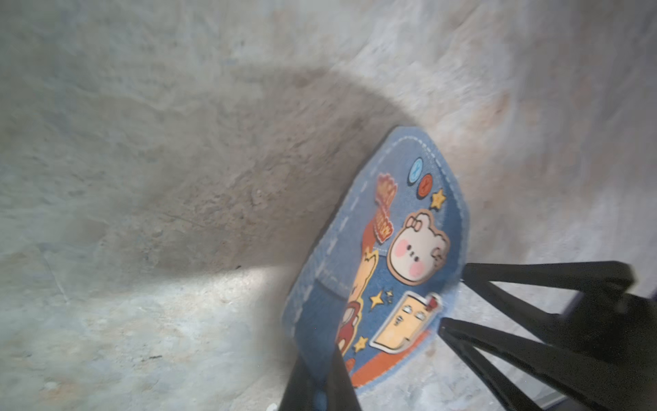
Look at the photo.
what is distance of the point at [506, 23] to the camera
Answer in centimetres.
About 13 cm
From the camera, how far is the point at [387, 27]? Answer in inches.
About 4 in
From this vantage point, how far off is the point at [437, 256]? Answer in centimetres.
About 15 cm
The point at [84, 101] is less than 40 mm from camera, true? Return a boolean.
False
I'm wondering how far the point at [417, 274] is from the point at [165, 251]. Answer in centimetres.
About 14 cm
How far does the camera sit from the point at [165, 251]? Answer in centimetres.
About 10 cm
